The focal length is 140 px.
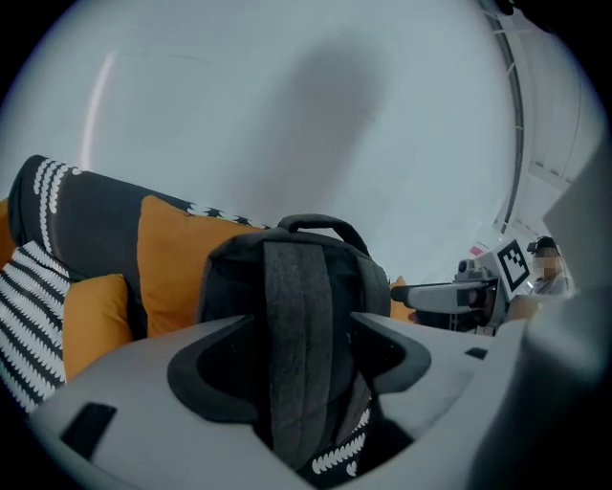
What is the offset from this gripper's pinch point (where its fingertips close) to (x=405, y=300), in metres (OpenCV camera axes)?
(0.115, 0.014, 0.041)

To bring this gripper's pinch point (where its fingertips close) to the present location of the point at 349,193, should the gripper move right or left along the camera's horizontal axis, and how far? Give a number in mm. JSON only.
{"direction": "right", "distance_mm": 112}

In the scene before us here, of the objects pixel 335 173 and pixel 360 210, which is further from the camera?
pixel 360 210

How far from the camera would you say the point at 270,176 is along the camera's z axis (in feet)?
0.99

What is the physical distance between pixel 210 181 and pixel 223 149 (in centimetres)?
7.3

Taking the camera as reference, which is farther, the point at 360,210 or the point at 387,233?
the point at 387,233

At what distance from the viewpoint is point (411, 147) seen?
338 mm

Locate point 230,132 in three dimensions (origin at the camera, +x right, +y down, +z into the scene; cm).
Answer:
(-15.1, -22.7, 22.8)

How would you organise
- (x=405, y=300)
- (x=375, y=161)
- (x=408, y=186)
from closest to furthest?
1. (x=405, y=300)
2. (x=375, y=161)
3. (x=408, y=186)

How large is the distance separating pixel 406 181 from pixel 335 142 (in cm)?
29.2

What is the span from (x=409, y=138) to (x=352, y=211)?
11.66 inches

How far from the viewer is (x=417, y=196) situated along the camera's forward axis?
17.73 inches

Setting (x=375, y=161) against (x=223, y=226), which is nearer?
(x=223, y=226)

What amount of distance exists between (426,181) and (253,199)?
0.60 m

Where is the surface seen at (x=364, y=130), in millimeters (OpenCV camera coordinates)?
(146, -284, 287)

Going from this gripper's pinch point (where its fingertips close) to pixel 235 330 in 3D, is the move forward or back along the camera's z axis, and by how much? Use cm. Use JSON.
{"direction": "back", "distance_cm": 4.8}

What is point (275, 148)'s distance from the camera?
0.891 feet

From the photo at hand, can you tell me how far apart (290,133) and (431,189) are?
1.896 ft

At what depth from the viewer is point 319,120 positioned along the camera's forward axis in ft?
0.84

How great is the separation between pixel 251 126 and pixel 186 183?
7.26 inches

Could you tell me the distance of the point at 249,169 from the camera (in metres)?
0.28

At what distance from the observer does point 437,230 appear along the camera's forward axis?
62.6cm

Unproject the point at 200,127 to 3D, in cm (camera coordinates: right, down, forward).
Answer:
(-21.1, -23.6, 20.2)

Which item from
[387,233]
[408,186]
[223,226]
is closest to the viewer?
[223,226]

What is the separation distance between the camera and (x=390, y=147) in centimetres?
32.5

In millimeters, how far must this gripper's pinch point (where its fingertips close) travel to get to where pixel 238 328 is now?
63

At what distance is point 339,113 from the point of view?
10.04 inches
